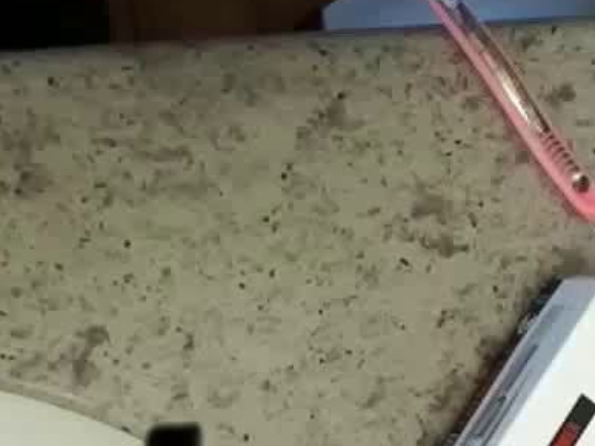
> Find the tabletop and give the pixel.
68,197
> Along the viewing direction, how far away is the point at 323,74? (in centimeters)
In this image, the depth of the point at 323,74 is roughly 42.9 centimeters.
